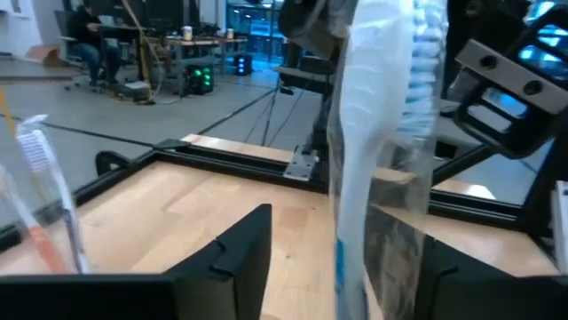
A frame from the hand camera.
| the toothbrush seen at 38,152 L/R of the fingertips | left |
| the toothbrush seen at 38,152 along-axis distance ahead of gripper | 10.8cm |
